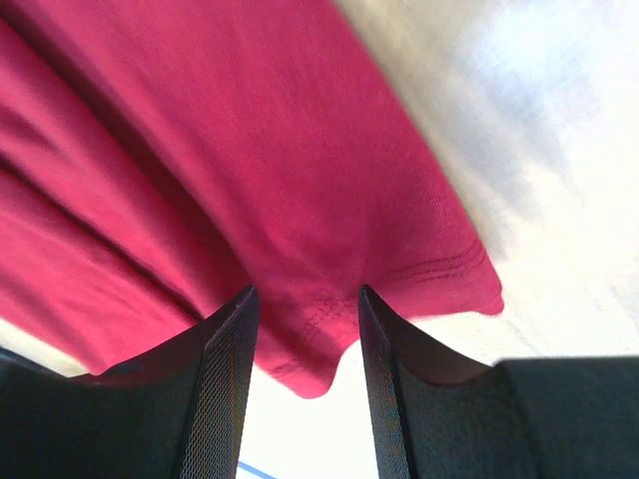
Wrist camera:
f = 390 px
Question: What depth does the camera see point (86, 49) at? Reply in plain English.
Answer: Point (86, 49) sits 0.122 m from the camera.

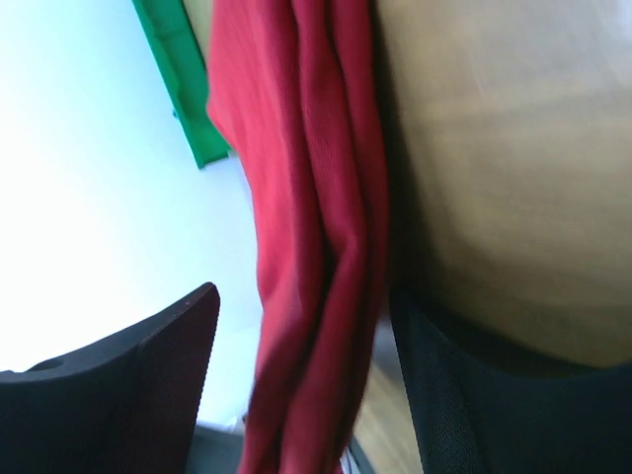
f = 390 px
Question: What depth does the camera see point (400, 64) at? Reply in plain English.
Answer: Point (400, 64) sits 0.091 m from the camera.

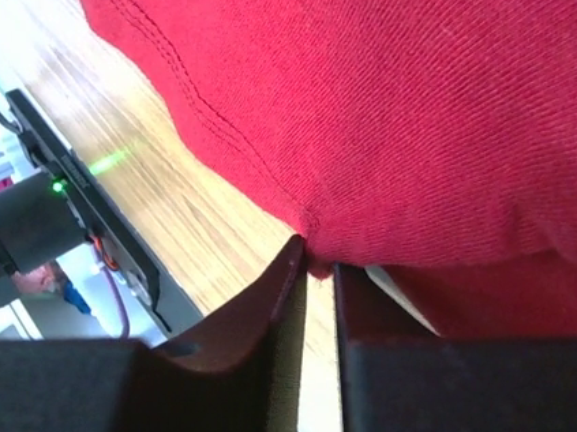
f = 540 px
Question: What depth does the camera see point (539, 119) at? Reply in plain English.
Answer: Point (539, 119) sits 0.066 m from the camera.

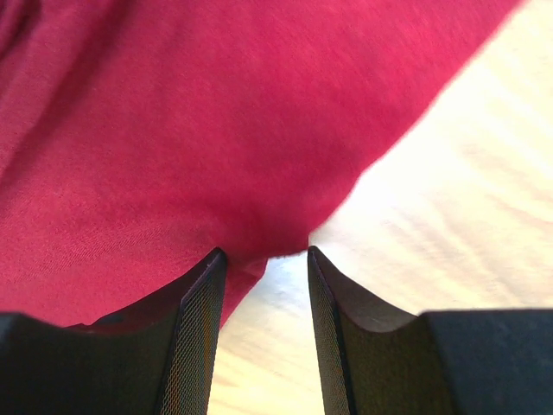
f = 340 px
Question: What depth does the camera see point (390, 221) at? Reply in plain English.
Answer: Point (390, 221) sits 0.153 m from the camera.

